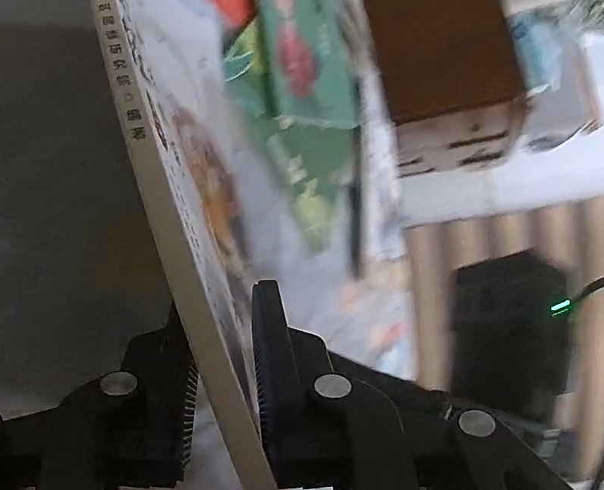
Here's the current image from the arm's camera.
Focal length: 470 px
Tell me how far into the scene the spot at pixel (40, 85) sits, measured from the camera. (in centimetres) 13.5 cm
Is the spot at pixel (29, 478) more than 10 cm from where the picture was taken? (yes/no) No
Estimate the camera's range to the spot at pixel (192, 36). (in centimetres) 22.5 cm
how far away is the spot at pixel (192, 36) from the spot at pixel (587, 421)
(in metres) 2.283 m
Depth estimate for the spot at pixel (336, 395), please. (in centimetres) 8.1 cm
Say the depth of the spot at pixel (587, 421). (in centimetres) 176.4 cm
